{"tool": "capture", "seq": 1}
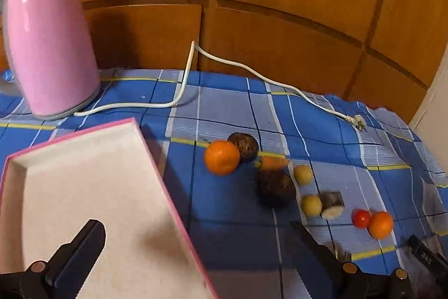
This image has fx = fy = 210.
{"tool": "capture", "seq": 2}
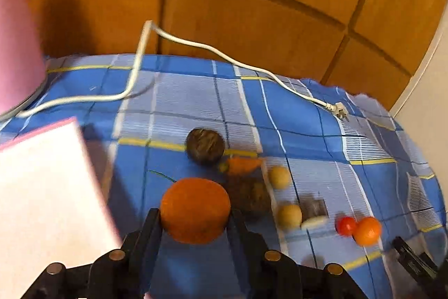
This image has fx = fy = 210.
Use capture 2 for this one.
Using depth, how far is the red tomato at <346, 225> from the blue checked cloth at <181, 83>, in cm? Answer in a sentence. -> Taking depth into account, the red tomato at <346, 225> and the blue checked cloth at <181, 83> are 30.1 centimeters apart.
